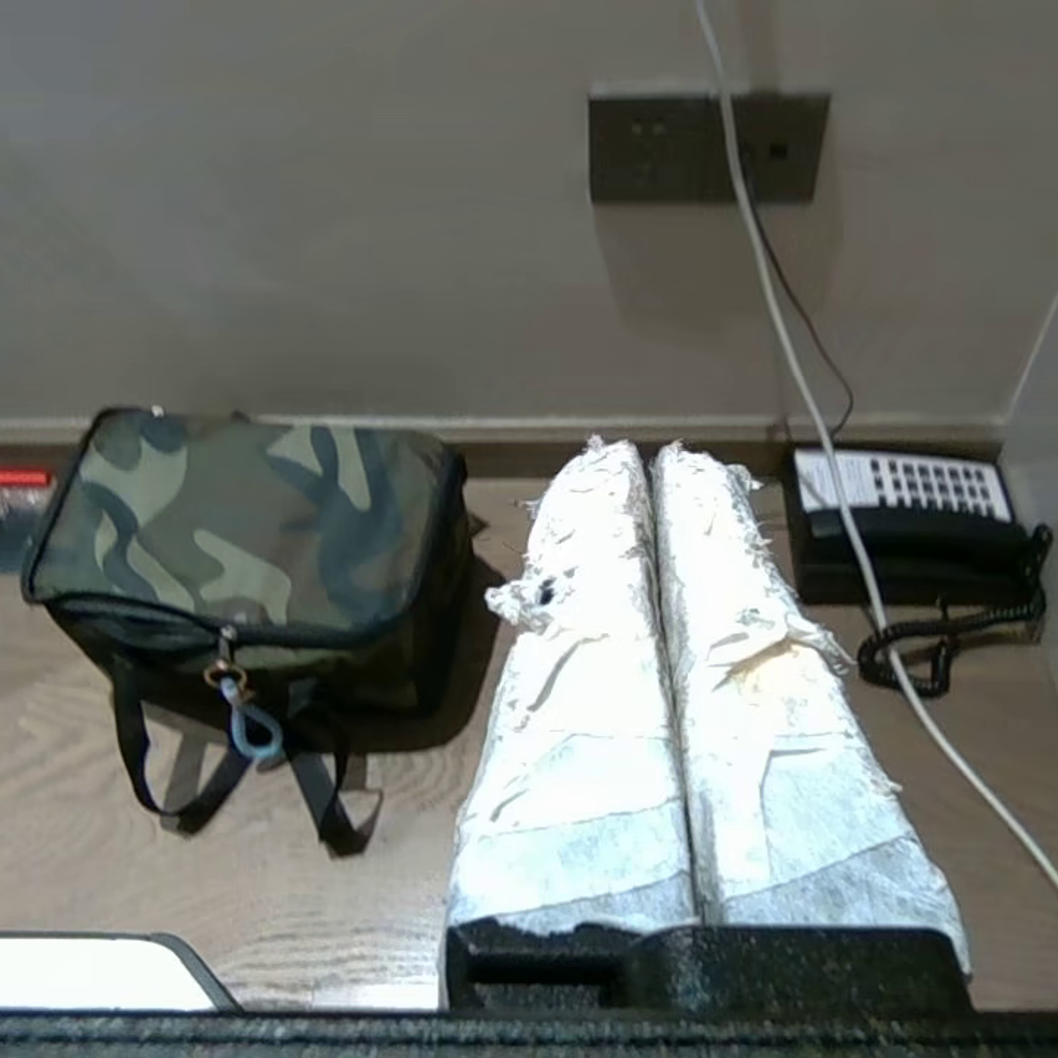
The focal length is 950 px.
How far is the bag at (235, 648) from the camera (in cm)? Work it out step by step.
Actual span: about 32.3 cm
Edges: (215, 811), (265, 423)
Apparent span = sqrt((265 - 215)^2 + (811 - 423)^2) = 391 px
Depth = focal length * actual span / apparent span = 950 * 32.3 / 391 = 78.5 cm
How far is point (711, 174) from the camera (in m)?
0.728
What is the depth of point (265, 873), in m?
0.747
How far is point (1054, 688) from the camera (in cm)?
81.9
